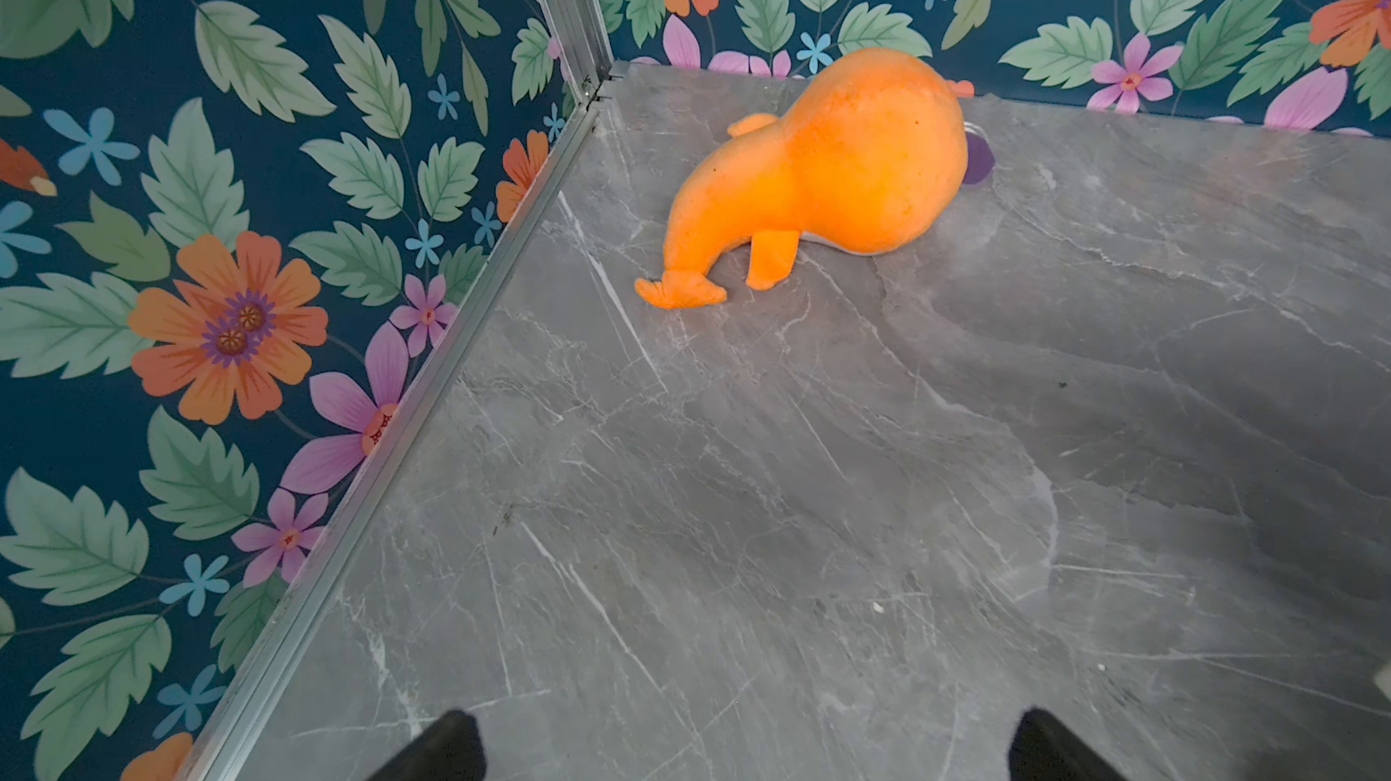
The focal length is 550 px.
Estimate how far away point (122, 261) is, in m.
0.258
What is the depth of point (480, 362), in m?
0.375
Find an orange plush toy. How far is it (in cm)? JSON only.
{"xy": [848, 172], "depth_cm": 32.2}
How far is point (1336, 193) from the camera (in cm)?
37.9
